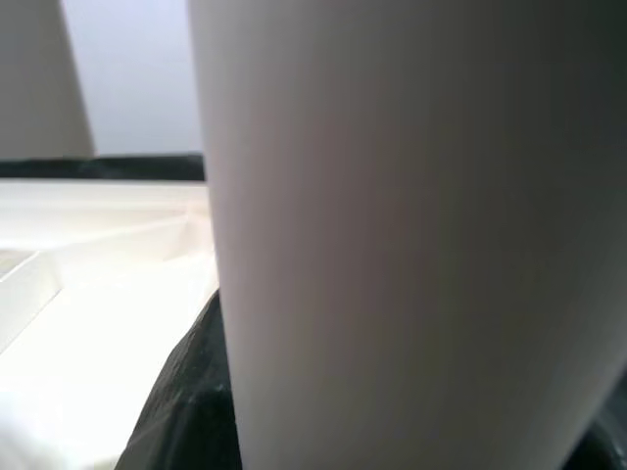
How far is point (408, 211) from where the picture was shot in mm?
47

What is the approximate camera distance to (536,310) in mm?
51

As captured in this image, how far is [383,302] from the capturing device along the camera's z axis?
0.052 metres

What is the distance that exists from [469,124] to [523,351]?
0.106 ft

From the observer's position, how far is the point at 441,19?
0.128 ft

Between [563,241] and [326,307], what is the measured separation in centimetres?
3.0

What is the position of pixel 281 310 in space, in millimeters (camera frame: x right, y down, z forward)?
(-4, 12, 57)

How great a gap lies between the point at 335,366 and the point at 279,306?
1.2 cm

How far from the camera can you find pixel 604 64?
1.52 inches

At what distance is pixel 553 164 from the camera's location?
4.3 centimetres

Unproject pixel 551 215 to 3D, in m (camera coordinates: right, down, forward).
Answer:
(0.027, -0.002, 0.045)

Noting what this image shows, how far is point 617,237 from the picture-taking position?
0.154 feet

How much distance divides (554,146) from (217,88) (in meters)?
0.040

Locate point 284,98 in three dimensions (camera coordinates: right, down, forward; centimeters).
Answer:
(-0.3, -1.5, 4.6)

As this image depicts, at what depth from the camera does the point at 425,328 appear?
0.173 ft

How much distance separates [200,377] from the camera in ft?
0.209

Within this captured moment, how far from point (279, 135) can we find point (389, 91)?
0.045ft
